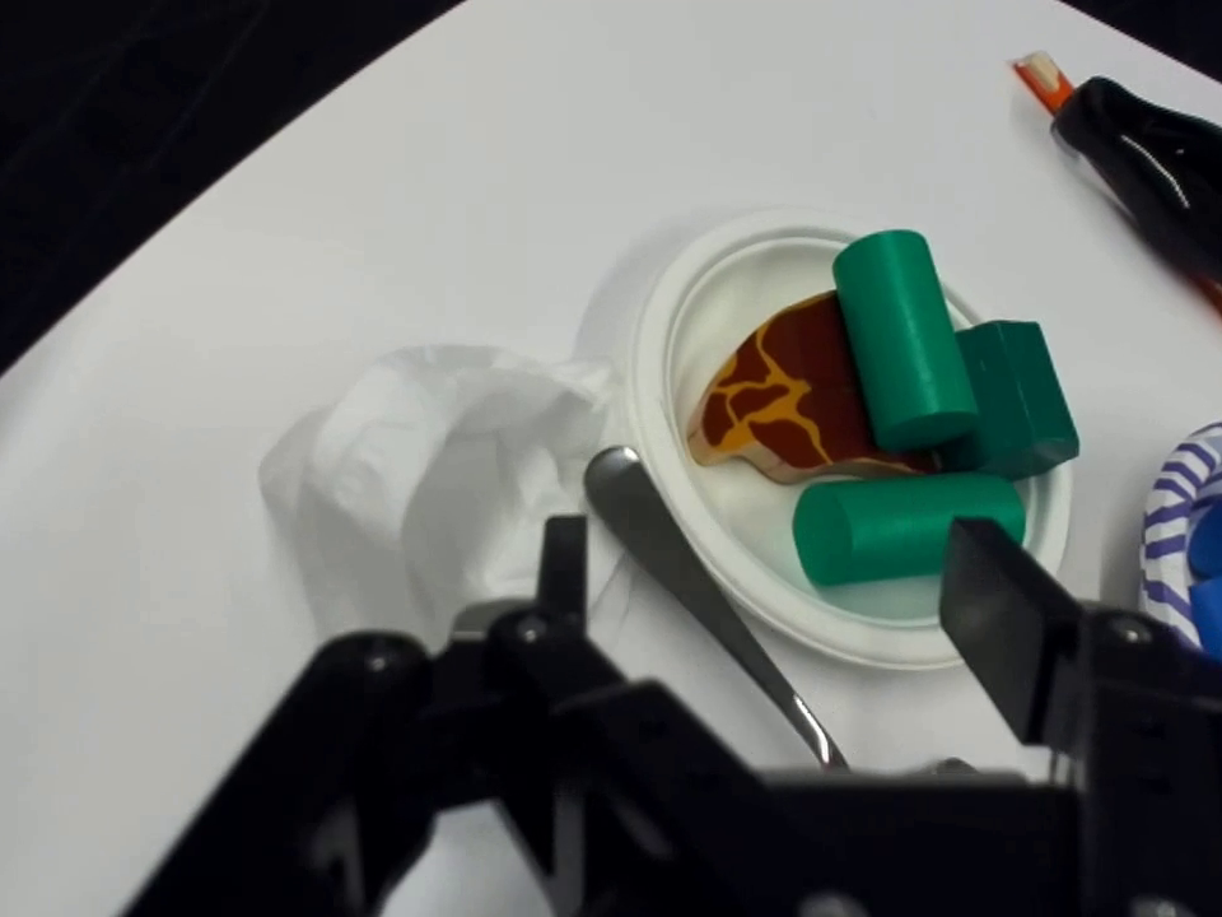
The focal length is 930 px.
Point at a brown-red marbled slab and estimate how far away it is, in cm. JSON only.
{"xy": [778, 395], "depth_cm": 27.4}
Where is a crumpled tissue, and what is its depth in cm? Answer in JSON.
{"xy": [434, 484], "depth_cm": 17.5}
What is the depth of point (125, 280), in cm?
23.6
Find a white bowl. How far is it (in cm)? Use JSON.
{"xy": [651, 395], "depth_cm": 25.9}
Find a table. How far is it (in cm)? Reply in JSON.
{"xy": [192, 419], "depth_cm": 23.0}
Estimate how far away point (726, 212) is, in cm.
32.0
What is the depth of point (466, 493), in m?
0.195
